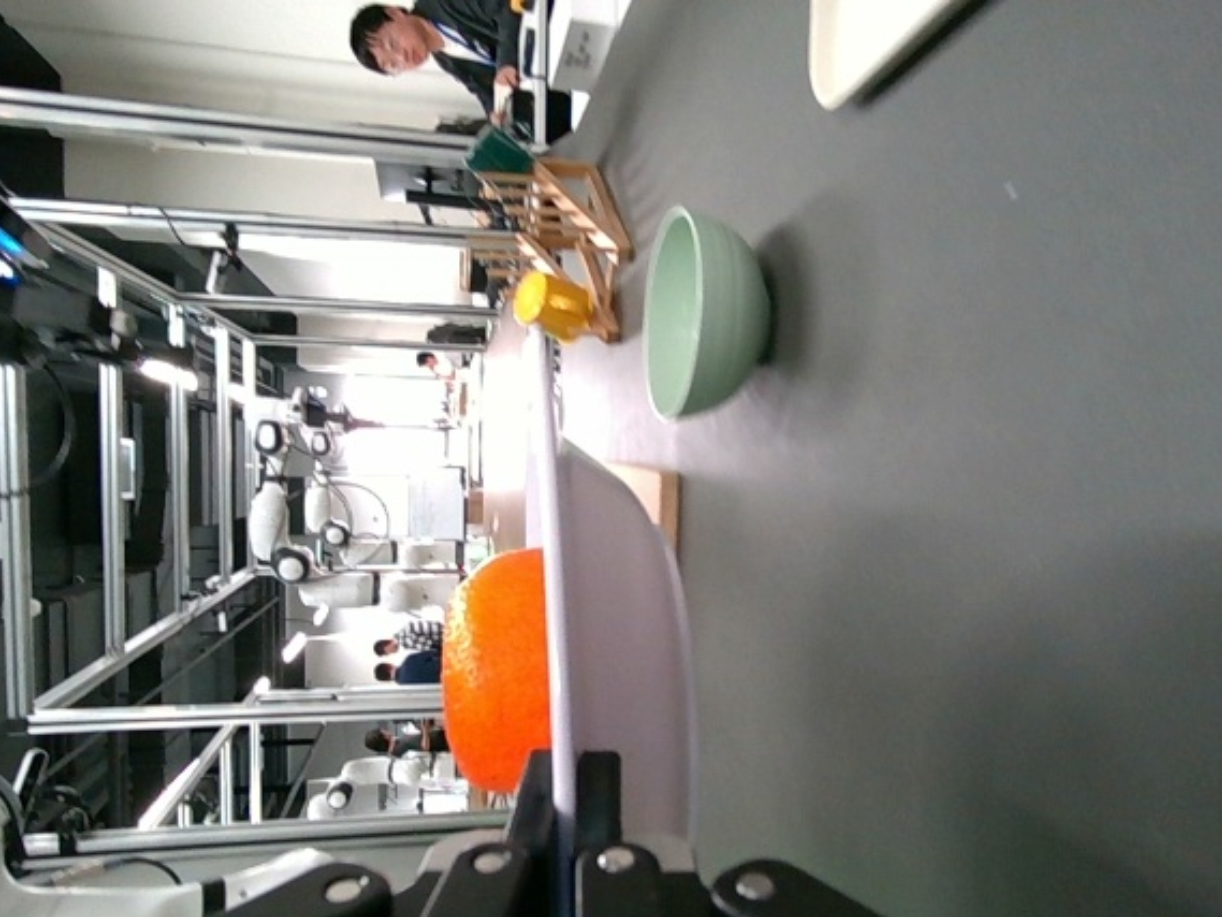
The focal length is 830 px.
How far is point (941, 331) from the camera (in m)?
0.339
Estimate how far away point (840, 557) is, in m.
0.421
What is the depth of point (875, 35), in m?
0.384
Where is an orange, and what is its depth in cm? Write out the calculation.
Position in the image: (499, 623)
Endpoints: (491, 556), (499, 790)
Apparent size = √((499 − 491)² + (790 − 556)²) = 234 px
Physical size ≈ 6.2 cm
Depth = focal length × physical size / apparent size = 830 × 6.2 / 234 = 22.0 cm
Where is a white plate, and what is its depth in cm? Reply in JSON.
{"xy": [860, 37], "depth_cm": 39.9}
